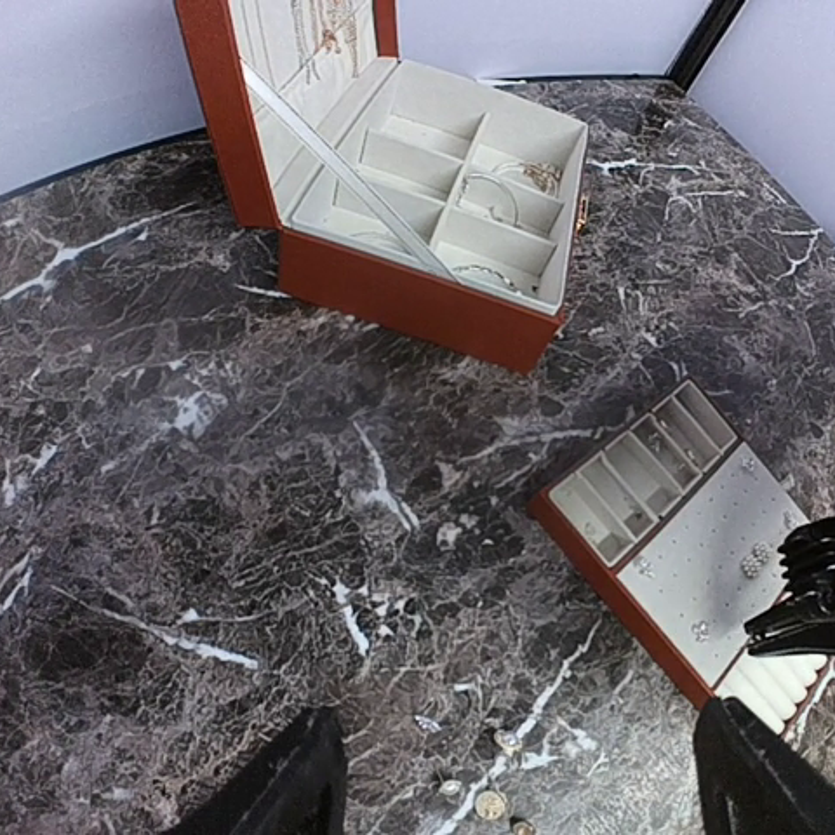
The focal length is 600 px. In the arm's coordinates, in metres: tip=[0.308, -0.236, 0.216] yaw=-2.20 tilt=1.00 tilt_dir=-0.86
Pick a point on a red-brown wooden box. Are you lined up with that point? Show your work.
Red-brown wooden box: pixel (411, 301)
Where the gripper would land if it went straight down: (378, 736)
Offset right in the picture ≈ -0.006 m (as if seen from straight overhead; perspective puts the point's pixel right of the landing spot)
Offset up in the picture ≈ 0.237 m
Picture right, in the arm's axes = (cos(yaw), sin(yaw)) = (cos(-2.20), sin(-2.20)) = (-0.589, -0.808)
Picture up, in the arm's axes = (-sin(yaw), cos(yaw)) = (0.808, -0.589)
Move = offset right * picture right + offset up * picture up = -0.006 * (-0.589, -0.808) + 0.237 * (0.808, -0.589) = (0.195, -0.135) m
Target = tip + move = (0.308, -0.236) + (0.195, -0.135) = (0.503, -0.371) m
Length of the move = sqrt(0.195^2 + (-0.135)^2) = 0.237 m
Lined up (within 0.02 m)? 0.237 >= 0.02, so no
